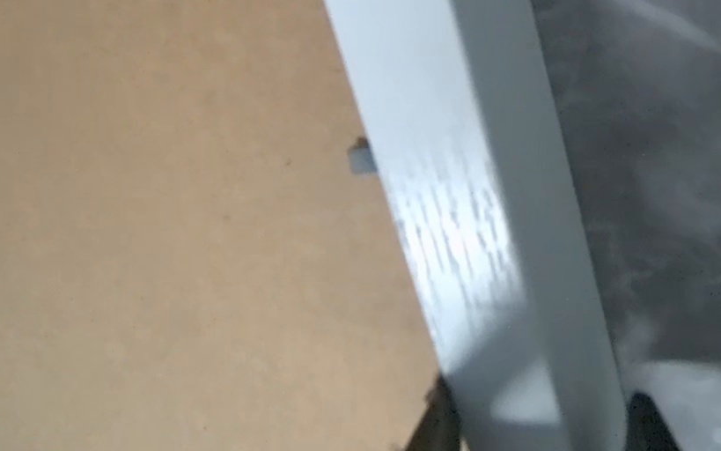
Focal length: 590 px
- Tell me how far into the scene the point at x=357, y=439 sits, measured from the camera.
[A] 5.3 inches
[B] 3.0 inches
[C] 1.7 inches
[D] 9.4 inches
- [A]
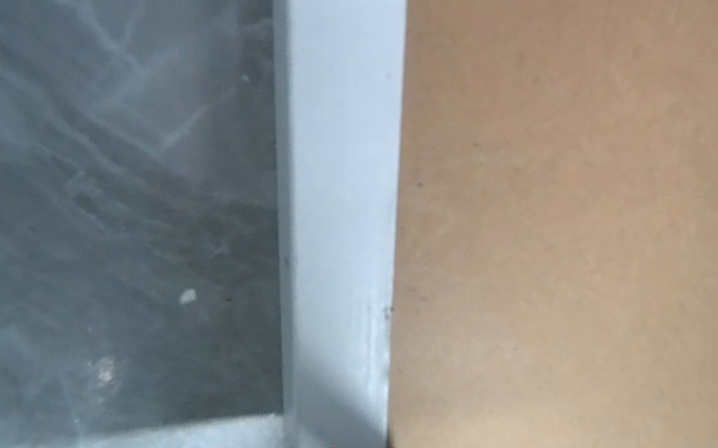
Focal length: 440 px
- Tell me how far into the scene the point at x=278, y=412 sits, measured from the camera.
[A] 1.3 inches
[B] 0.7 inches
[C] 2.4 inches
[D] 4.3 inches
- [D]
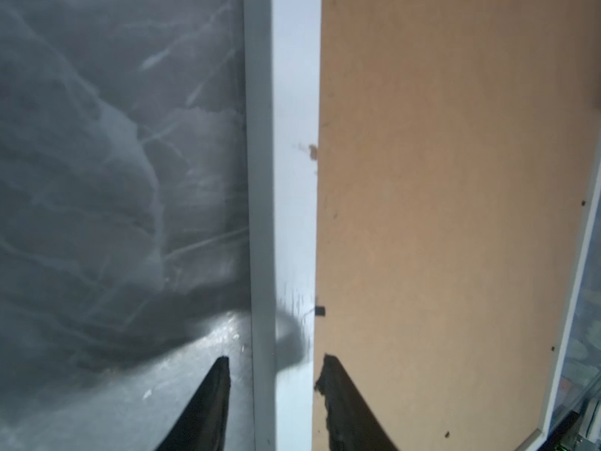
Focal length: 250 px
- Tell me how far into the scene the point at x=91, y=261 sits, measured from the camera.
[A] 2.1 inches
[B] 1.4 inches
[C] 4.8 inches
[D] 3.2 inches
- [D]
